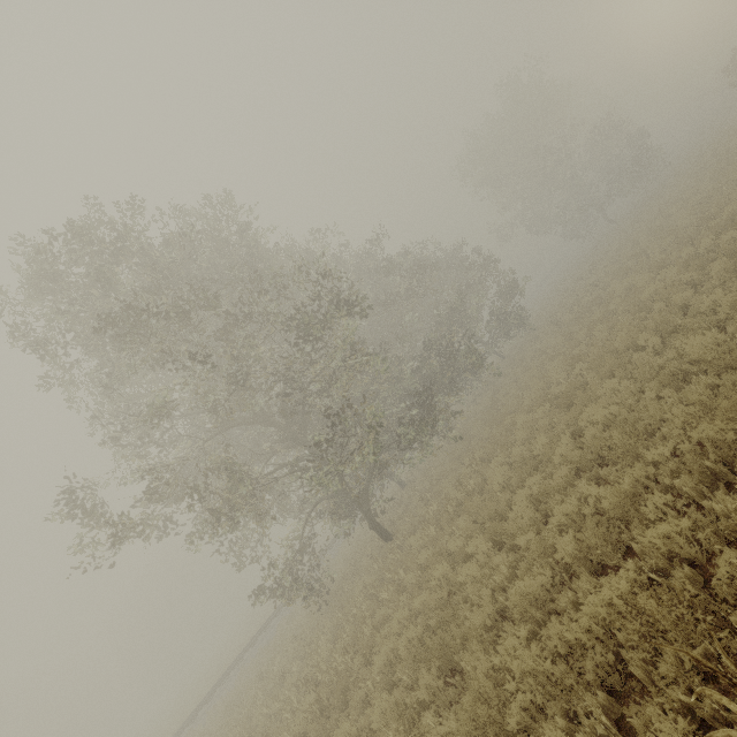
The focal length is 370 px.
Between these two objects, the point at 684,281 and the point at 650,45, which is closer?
the point at 684,281

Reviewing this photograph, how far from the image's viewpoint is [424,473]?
779 inches

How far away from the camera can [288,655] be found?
51.4 ft

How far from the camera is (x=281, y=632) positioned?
20031 mm

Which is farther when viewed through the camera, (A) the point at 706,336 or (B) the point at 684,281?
(B) the point at 684,281

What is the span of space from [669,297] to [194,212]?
18.4 meters

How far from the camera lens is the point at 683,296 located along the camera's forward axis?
9914 mm

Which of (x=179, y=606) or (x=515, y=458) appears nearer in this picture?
(x=515, y=458)

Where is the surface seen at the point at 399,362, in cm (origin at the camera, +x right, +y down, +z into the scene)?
(166, -34, 2005)

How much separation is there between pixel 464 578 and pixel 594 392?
584cm

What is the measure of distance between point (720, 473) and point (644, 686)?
2897mm

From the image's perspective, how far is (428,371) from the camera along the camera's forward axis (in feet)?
62.5

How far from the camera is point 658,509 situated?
5586mm

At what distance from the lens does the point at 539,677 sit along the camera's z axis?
4598 millimetres

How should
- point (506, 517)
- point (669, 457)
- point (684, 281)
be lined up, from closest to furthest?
point (669, 457) < point (506, 517) < point (684, 281)

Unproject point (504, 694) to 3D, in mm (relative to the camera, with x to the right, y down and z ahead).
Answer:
(1786, 4274, 4824)

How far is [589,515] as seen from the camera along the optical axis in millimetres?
6434

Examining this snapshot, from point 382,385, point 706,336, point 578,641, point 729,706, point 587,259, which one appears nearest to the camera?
point 729,706

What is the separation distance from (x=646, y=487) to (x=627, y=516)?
0.86 m
